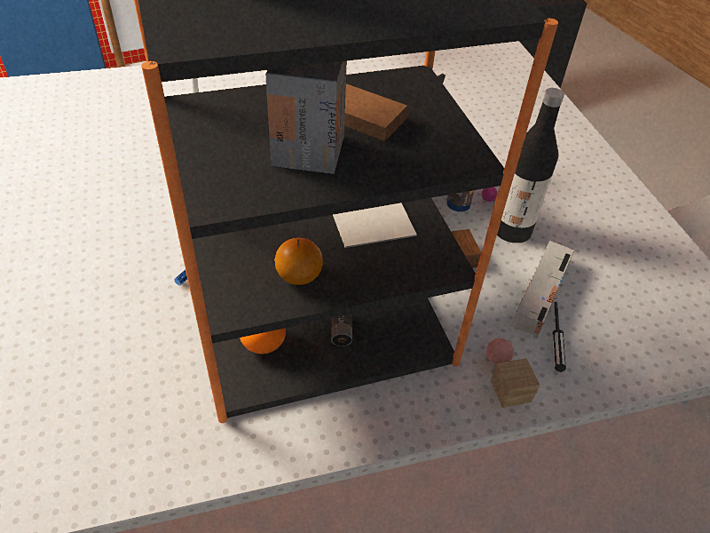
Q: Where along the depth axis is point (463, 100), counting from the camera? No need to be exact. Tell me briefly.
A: Close to 61 inches.
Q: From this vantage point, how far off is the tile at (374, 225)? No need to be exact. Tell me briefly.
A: 37 inches, roughly.
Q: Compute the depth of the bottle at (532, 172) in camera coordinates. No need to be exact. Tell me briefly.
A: Depth: 43 inches.
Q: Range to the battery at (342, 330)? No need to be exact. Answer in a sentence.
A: It's about 39 inches away.
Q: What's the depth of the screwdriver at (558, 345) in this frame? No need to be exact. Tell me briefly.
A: 41 inches, roughly.
